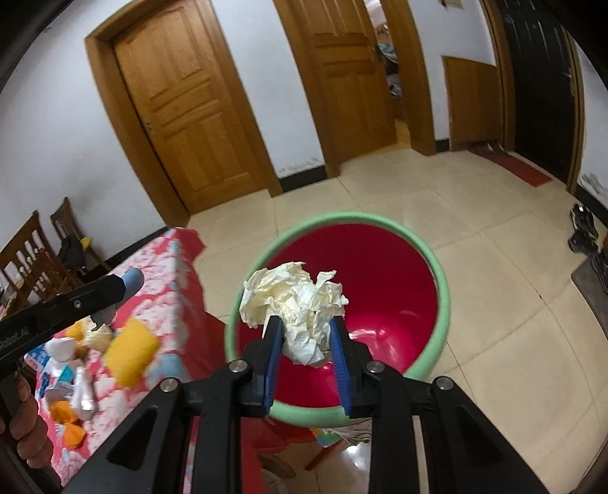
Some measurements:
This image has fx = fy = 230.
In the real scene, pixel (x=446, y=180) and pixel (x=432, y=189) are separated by 19 centimetres, point to point.
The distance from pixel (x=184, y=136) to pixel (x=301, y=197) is 107 centimetres.
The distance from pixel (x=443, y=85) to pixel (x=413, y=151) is 70 centimetres.
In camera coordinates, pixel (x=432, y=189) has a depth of 126 centimetres.
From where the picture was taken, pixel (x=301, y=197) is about 157 centimetres away.
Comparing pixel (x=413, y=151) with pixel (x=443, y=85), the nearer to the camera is pixel (x=443, y=85).
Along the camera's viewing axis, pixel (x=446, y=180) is 129 centimetres out.
